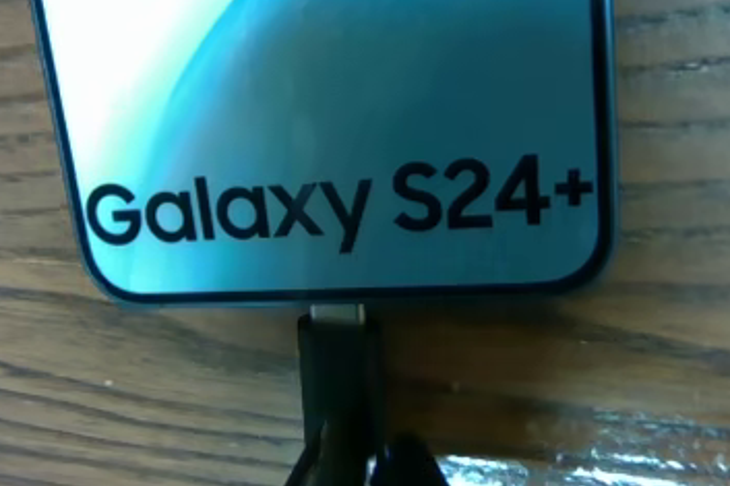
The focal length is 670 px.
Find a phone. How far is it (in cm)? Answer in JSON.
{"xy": [319, 52], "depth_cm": 8.4}
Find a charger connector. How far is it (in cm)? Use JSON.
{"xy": [333, 352], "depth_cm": 9.6}
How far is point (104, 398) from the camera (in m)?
0.113
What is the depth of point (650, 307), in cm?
9.2
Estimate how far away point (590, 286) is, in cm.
9.3
